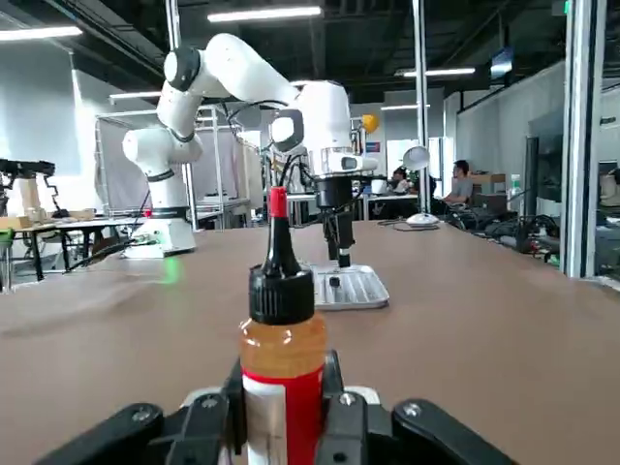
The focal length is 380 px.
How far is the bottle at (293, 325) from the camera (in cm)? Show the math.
True size: about 2.7 cm
Edge pixels: (240, 325), (324, 325)
Size in pixels = 324 - 240 = 84 px
Depth = focal length * true size / size in pixels = 380 * 2.7 / 84 = 12.2 cm
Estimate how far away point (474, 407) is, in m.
0.33
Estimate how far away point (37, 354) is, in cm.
48.8
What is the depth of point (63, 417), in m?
0.35
